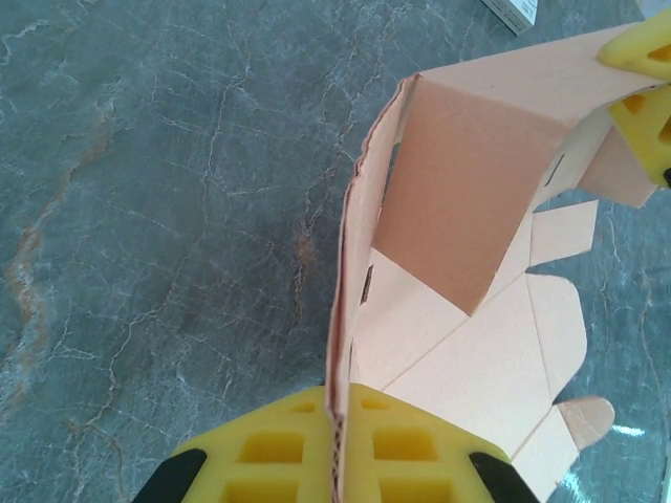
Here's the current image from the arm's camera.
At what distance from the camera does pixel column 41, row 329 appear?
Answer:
Roughly 0.145 m.
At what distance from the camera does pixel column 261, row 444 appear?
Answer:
Roughly 0.071 m.
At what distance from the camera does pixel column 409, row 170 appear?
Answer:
Roughly 0.099 m.
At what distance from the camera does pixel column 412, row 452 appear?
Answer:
Roughly 0.071 m.
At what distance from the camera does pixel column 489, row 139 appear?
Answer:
Roughly 0.085 m.
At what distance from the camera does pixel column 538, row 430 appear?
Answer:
Roughly 0.267 m.
